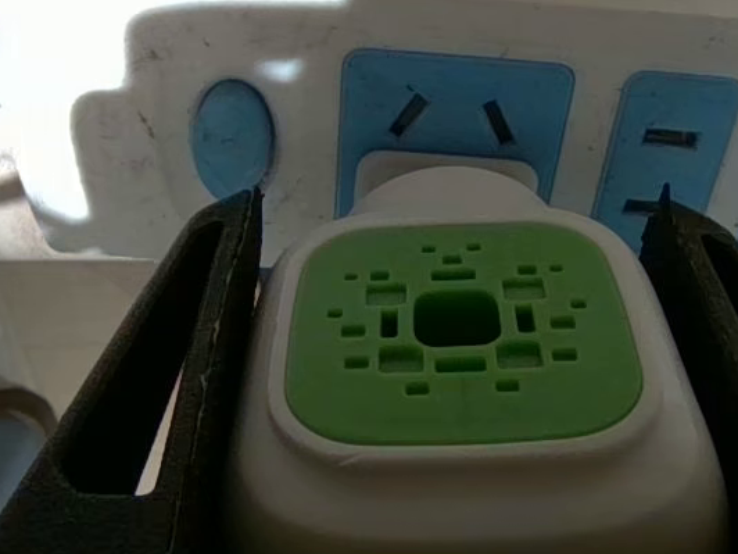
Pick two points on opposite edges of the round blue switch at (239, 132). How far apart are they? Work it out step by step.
Physical span: about 1.4 cm
Opposite edges: (192, 149), (272, 122)
Apparent span = sqrt((272 - 192)^2 + (149 - 122)^2) = 84 px
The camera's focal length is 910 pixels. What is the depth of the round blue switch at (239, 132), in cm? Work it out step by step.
Depth = focal length * physical span / apparent span = 910 * 1.4 / 84 = 15.2 cm
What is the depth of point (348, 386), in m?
0.084
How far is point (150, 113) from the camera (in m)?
0.142
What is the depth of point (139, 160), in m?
0.147
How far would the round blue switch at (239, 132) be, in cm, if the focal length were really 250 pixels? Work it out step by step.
Depth = focal length * physical span / apparent span = 250 * 1.4 / 84 = 4.2 cm
